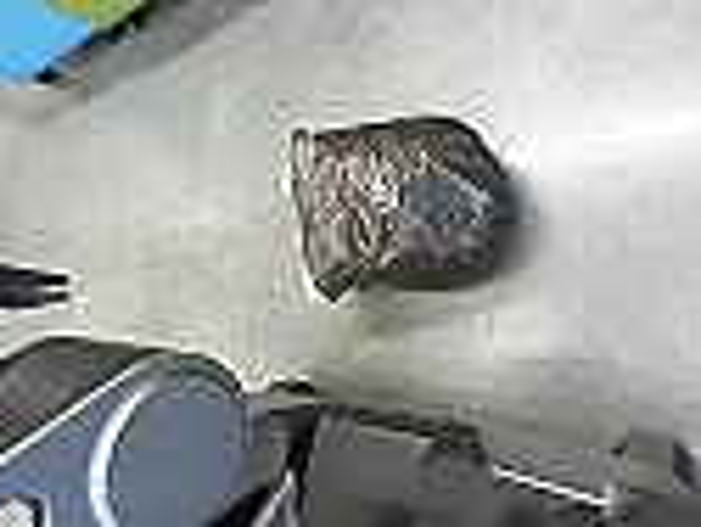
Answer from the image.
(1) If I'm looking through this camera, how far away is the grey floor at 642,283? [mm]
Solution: 652
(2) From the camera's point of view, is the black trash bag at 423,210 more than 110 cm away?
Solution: No
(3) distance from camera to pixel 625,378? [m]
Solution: 0.645
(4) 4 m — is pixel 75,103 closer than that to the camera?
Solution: Yes
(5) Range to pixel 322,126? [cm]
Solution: 105.4
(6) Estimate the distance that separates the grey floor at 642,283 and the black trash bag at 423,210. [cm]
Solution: 30.7
